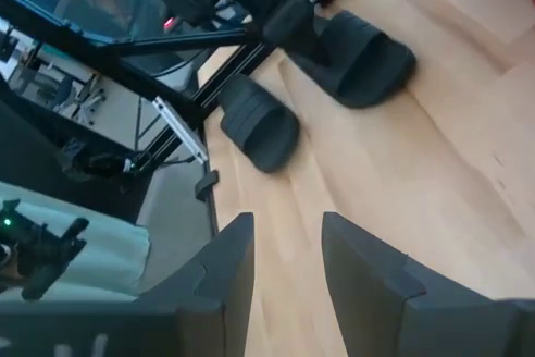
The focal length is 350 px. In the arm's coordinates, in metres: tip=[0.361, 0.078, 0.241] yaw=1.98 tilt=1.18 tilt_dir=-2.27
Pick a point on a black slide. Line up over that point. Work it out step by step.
Black slide: at (260, 126)
Going straight down, the gripper lands at: (533, 329)
Error right in the image ≈ -0.212 m
Error up in the image ≈ 0.284 m
Image right, in the arm's axes = (cos(yaw), sin(yaw)) = (cos(1.98), sin(1.98)) = (-0.398, 0.917)
Image up, in the arm's axes = (-sin(yaw), cos(yaw)) = (-0.917, -0.398)
Move = error right × image right + error up × image up = -0.212 × (-0.398, 0.917) + 0.284 × (-0.917, -0.398) = (-0.176, -0.307) m
Goal = tip + move = (0.361, 0.078) + (-0.176, -0.307) = (0.185, -0.229) m
Length of the move = √((-0.176)² + (-0.307)²) = 0.354 m
Lined up before moving (within 0.02 m)? 0.354 ≥ 0.02, so no
